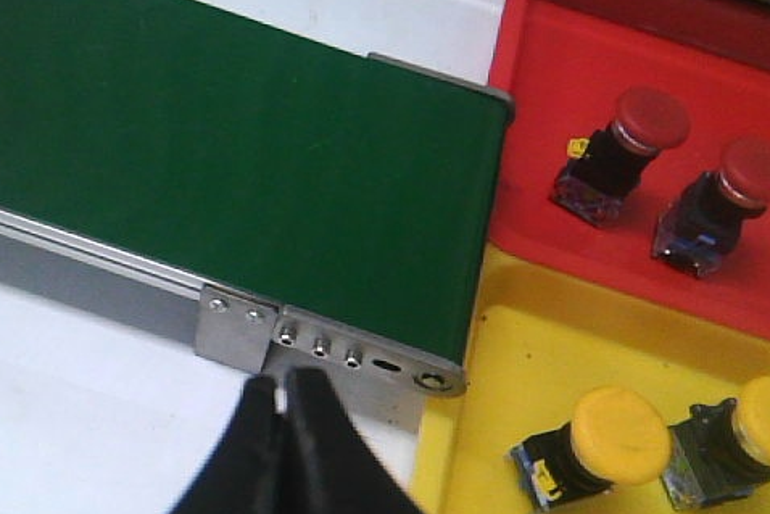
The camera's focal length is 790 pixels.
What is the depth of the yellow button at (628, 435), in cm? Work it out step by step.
Actual size ~ 3.7 cm
Endpoints: (571, 435), (669, 435)
Size in pixels = 669 - 571 = 98 px
Depth = focal length * actual size / size in pixels = 790 * 3.7 / 98 = 29.8 cm
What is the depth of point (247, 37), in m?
0.397
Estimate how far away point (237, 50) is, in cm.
39.1
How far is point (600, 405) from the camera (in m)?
0.303
